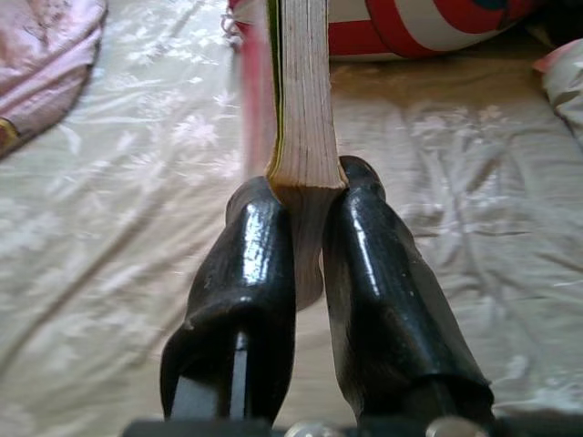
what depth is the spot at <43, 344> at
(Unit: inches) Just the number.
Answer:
15.5
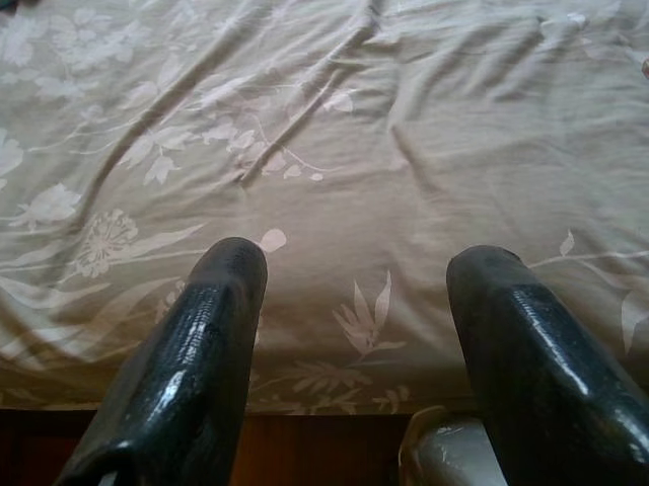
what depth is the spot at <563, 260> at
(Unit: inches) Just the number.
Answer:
11.6
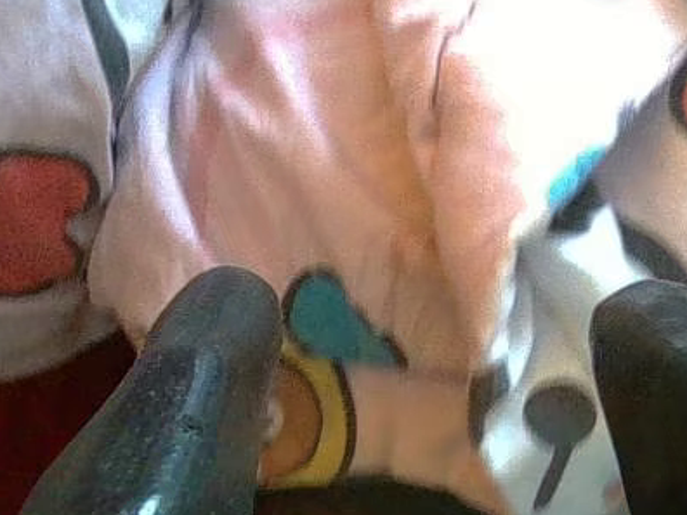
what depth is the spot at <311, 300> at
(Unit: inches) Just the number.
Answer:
9.0
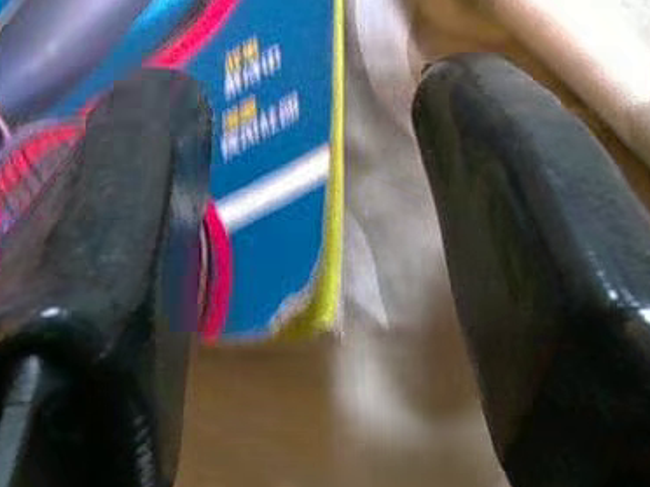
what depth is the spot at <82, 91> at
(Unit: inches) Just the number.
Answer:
4.8
